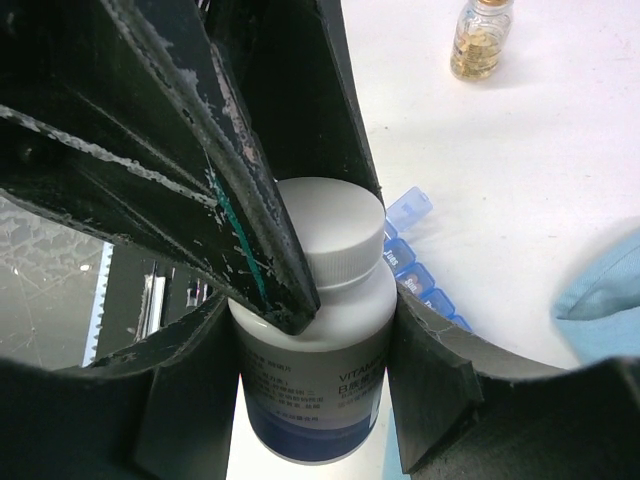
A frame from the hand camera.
Which is nearest the camera out of the surface at (250, 26) and the surface at (476, 278)? Format: JSON
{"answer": "surface at (250, 26)"}

Find the depth of the surface at (377, 252). (in inches) Format: JSON
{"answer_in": 3.8}

Depth estimate for the surface at (258, 167), please. (in inches) Format: JSON
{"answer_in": 2.9}

From the viewpoint of this shot, is the surface at (285, 435) under 2.9 inches away? Format: JSON
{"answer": false}

What's the camera's distance to the surface at (277, 267)? (in inches) Format: JSON
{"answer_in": 3.2}

Please tell me the depth of the surface at (399, 110) as seen from the camera. (in inches) Format: JSON
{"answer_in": 16.8}

Now find how far the surface at (250, 26) is from the surface at (258, 167). (in inches) Format: JSON
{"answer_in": 2.0}

